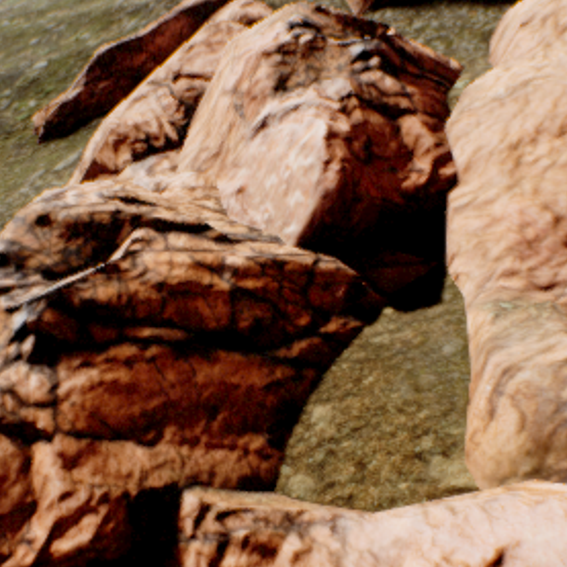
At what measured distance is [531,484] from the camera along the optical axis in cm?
1531

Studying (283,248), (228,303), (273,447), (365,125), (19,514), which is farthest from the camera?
(365,125)

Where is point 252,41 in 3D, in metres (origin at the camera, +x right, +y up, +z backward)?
(-1.55, 11.14, -31.95)

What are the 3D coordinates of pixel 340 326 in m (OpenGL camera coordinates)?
(1.88, -1.55, -22.25)

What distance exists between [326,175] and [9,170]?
1034 inches

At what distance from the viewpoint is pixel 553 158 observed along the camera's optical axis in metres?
23.4

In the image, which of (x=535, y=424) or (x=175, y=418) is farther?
(x=175, y=418)

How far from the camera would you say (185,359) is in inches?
781

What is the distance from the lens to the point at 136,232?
22.3 metres

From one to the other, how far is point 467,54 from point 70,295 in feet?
81.2

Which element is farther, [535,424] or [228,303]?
[228,303]

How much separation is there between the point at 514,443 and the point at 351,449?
468 cm

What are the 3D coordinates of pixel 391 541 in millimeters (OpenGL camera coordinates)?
(2633, -6368, -15702)

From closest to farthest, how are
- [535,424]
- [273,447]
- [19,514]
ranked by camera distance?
[535,424], [19,514], [273,447]

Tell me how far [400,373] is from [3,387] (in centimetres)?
1196

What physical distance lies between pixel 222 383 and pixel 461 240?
985 cm

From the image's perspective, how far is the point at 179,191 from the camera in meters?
29.1

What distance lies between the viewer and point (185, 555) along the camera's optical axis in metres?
16.8

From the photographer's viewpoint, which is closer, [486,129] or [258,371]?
[258,371]

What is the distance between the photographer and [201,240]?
23330 millimetres

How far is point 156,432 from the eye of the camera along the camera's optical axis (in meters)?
18.5

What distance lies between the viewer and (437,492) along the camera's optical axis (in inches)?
678

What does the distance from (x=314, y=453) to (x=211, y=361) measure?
4.21 metres
